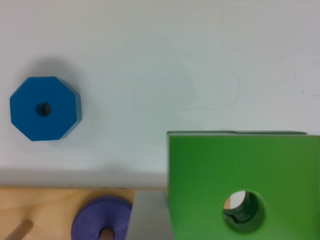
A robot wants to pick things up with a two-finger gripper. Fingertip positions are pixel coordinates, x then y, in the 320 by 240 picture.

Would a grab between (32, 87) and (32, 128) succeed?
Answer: No

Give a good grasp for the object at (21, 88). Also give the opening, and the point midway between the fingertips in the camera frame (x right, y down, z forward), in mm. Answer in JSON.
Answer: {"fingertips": [[48, 69], [50, 147]], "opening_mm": 90, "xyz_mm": [-129, -13, 356]}

